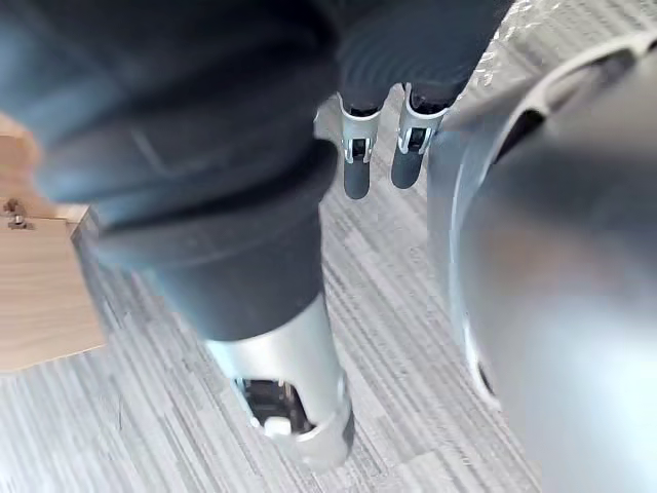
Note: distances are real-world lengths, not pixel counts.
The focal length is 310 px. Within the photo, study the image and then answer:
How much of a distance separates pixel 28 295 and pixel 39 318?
7.3 cm

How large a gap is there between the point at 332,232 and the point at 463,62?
1.867 feet

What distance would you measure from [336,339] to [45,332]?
778mm

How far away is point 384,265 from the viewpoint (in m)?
0.605

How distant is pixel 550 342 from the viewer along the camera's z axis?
85 millimetres

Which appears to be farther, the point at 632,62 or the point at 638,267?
the point at 632,62

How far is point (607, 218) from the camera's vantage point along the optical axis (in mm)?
80

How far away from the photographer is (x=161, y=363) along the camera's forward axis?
35.56 inches

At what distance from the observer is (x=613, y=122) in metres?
0.089

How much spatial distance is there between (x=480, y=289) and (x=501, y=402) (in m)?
0.039

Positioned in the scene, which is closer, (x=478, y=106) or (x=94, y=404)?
(x=478, y=106)

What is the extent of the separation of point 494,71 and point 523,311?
0.550 meters

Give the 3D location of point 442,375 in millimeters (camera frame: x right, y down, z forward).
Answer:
(224, 213, 565)

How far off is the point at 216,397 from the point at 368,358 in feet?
1.528

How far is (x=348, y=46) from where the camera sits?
2.41 inches

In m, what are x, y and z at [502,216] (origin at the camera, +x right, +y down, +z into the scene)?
(0.062, -0.014, 0.105)

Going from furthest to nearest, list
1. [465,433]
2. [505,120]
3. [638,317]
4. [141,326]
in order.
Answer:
[141,326] > [465,433] > [505,120] > [638,317]

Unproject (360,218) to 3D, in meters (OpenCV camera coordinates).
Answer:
(0.083, -0.080, 0.623)

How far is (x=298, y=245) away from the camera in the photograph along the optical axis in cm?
5.2

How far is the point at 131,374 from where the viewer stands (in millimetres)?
959

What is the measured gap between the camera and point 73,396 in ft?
3.356

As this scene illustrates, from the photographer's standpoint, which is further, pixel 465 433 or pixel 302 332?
pixel 465 433

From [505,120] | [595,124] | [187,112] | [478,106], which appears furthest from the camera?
[478,106]
